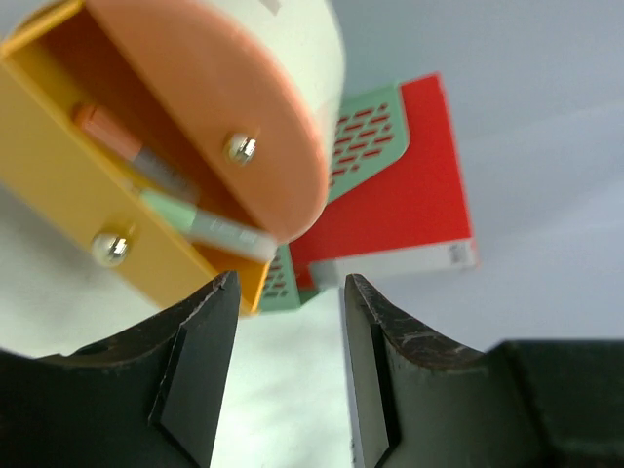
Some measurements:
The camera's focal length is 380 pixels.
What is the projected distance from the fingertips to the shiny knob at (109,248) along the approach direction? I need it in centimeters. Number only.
5.7
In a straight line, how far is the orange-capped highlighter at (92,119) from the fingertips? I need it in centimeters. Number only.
20.2
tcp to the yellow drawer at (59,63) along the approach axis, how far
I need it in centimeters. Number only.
17.0
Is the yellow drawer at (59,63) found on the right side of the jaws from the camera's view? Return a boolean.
false
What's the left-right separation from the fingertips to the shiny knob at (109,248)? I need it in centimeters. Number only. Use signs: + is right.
-11.2
